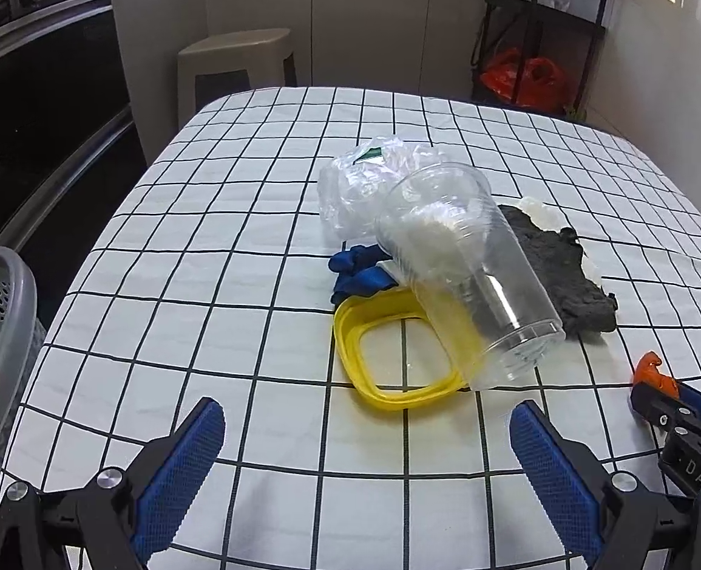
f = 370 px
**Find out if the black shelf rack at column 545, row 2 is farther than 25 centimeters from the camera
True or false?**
True.

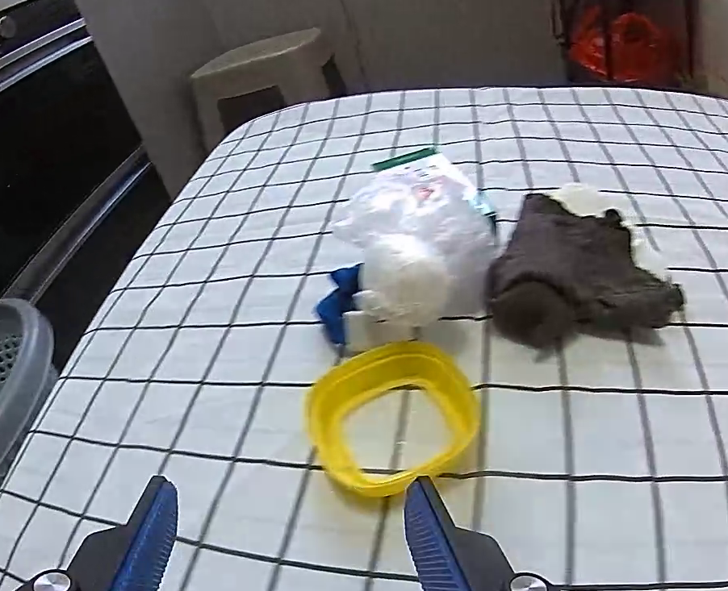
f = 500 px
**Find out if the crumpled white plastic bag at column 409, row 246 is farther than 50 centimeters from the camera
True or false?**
False.

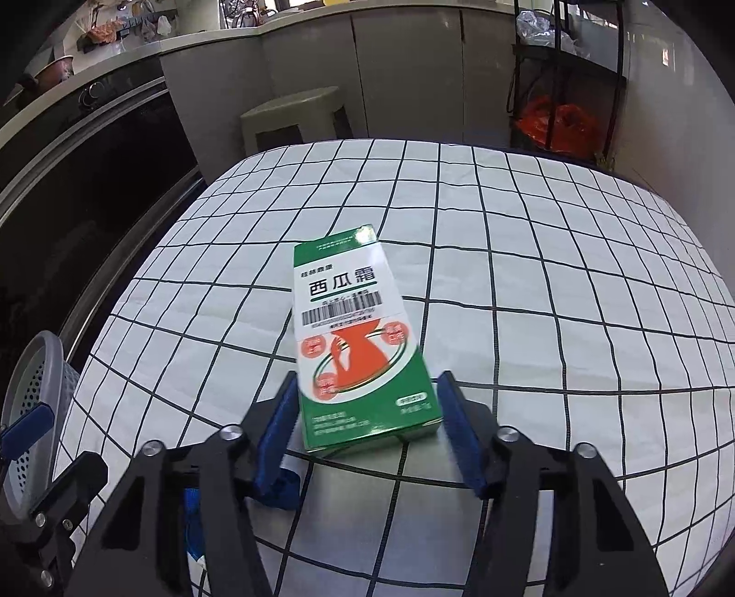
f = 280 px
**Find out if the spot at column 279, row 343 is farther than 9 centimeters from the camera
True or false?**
True.

